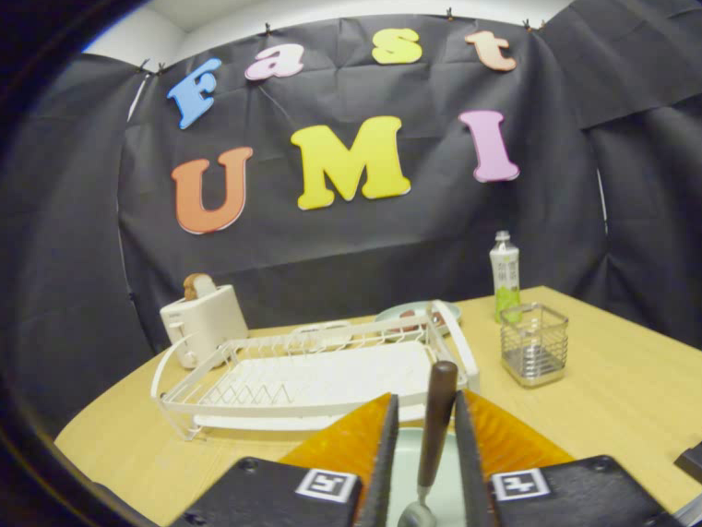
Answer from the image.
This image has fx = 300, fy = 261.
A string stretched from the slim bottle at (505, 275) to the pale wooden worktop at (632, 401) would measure 36.9 cm.
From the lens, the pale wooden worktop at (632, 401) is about 18.1 cm away.
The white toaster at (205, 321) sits 56.0 cm from the camera.
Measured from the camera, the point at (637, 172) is 56.0 cm away.
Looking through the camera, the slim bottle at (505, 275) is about 51.5 cm away.
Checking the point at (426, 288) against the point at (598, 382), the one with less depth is the point at (598, 382).
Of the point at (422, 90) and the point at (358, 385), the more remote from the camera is the point at (422, 90).
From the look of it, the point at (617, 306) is 72.4 cm from the camera.
